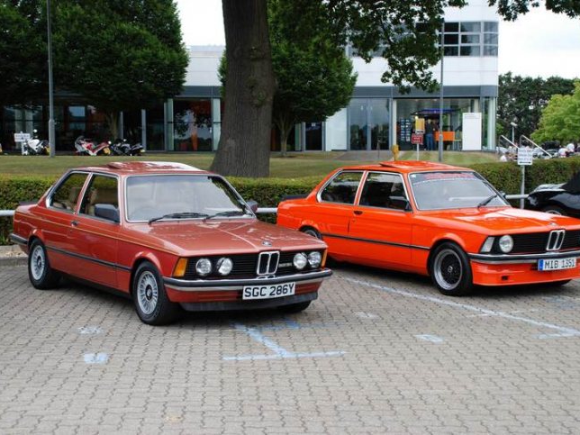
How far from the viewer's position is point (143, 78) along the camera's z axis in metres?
44.3

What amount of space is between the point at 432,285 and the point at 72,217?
4.51 meters

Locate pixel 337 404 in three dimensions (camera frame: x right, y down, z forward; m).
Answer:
(0.31, 1.24, 5.35)

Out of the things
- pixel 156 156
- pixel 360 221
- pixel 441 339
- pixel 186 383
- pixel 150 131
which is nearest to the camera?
pixel 186 383

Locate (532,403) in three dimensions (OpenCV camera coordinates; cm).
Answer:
(163, 125, 541)

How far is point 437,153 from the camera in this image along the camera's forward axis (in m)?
48.9

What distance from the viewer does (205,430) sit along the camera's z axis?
4799 millimetres

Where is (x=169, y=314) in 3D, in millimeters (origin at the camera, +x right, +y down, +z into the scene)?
(-1122, 908, 7536)

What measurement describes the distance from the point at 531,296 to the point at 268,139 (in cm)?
956

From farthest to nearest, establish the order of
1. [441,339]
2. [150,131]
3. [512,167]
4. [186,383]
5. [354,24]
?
[150,131], [354,24], [512,167], [441,339], [186,383]

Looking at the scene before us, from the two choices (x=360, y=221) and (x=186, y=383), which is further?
(x=360, y=221)

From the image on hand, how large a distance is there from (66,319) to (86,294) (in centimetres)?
137

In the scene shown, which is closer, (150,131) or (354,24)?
(354,24)

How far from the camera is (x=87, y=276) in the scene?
866 cm

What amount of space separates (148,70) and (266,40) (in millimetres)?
28103

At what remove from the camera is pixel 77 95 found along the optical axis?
165 ft

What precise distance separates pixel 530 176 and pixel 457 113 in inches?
1487

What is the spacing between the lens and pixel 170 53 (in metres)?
45.6

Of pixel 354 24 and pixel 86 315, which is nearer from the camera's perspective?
pixel 86 315

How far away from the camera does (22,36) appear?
4169 centimetres

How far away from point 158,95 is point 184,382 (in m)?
41.5

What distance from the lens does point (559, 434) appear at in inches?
189

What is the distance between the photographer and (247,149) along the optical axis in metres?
17.8
